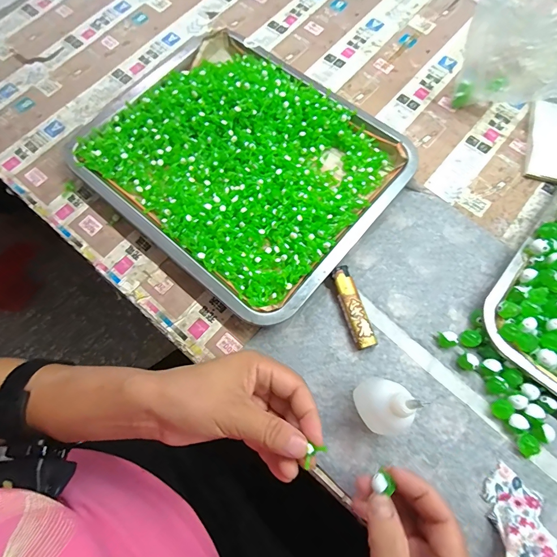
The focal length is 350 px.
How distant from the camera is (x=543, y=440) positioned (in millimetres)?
288

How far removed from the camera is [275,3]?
0.475 meters

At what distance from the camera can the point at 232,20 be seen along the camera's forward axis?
1.535ft

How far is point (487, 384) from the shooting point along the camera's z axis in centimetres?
30.9

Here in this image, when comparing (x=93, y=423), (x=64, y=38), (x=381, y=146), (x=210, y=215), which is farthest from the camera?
(x=64, y=38)

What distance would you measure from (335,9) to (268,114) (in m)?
0.224

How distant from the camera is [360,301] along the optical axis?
12.75 inches

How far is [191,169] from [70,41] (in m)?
0.284

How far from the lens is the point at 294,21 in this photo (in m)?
0.464

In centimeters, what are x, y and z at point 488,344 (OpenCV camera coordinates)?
(19.0, 6.0, 31.3)

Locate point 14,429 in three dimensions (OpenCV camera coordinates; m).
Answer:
(-0.205, 0.118, 0.269)

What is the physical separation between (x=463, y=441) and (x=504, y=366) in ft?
0.247

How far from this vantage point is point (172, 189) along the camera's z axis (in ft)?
1.193

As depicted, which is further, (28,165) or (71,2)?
(71,2)

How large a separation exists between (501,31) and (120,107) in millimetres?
403

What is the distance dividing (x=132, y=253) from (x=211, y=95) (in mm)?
195

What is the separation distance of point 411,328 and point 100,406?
270mm

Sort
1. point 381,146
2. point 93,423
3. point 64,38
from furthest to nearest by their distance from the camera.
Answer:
point 64,38 > point 381,146 > point 93,423

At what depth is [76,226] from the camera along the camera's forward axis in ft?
1.201

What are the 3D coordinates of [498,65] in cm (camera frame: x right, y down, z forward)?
(23.6, -22.8, 37.1)

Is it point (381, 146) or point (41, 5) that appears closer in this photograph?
point (381, 146)

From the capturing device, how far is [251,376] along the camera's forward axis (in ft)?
0.850

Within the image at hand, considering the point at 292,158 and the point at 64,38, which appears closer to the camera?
the point at 292,158
